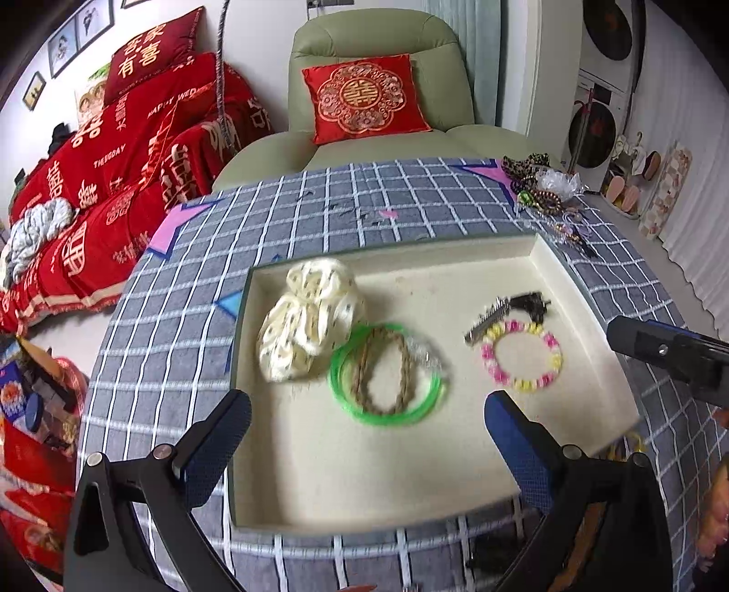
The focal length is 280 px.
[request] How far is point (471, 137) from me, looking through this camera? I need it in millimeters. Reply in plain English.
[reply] Seen from the camera, point (471, 137) lies at a depth of 782 mm.
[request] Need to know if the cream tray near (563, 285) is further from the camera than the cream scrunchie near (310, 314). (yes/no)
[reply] Yes
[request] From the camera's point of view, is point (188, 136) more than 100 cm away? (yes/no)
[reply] No
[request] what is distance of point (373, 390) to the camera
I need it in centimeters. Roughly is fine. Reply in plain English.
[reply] The camera sees point (373, 390) at a depth of 19 cm.
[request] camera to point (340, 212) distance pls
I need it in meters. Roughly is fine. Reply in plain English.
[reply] Point (340, 212) has a depth from the camera of 0.33 m.
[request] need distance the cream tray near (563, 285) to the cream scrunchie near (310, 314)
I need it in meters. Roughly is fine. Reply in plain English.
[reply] The Euclidean distance from the cream tray near (563, 285) to the cream scrunchie near (310, 314) measures 0.23 m.
